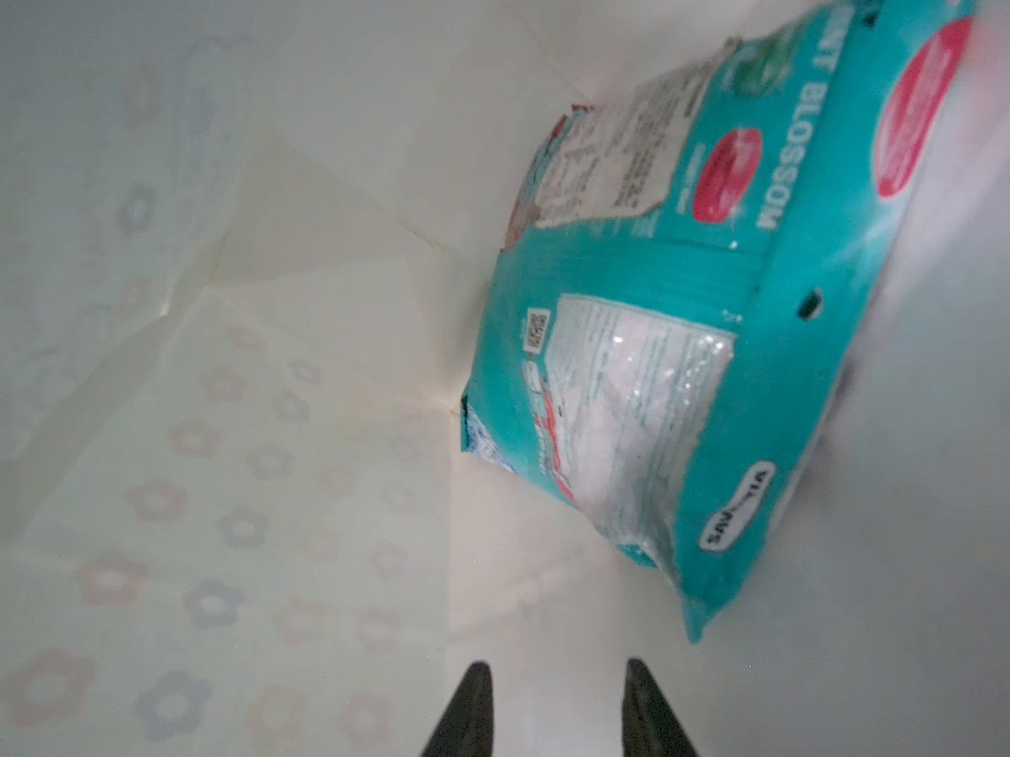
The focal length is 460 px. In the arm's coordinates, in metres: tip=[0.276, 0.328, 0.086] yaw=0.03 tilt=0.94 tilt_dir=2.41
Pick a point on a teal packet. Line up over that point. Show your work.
Teal packet: pixel (713, 200)
Spot straight below the gripper: (705, 613)
Error right in the picture ~ 0.036 m
Error up in the picture ~ 0.089 m
Picture right, in the arm's axes = (cos(yaw), sin(yaw)) = (cos(0.03), sin(0.03)) = (1.000, 0.030)
Picture up, in the arm's axes = (-sin(yaw), cos(yaw)) = (-0.030, 1.000)
Move = error right * picture right + error up * picture up = 0.036 * (1.000, 0.030) + 0.089 * (-0.030, 1.000) = (0.033, 0.090) m
Target = tip + move = (0.276, 0.328) + (0.033, 0.090) = (0.309, 0.418) m
Distance to move = sqrt(0.033**2 + 0.090**2) = 0.096 m
Already lined up (within 0.02 m)? 0.096 >= 0.02, so no
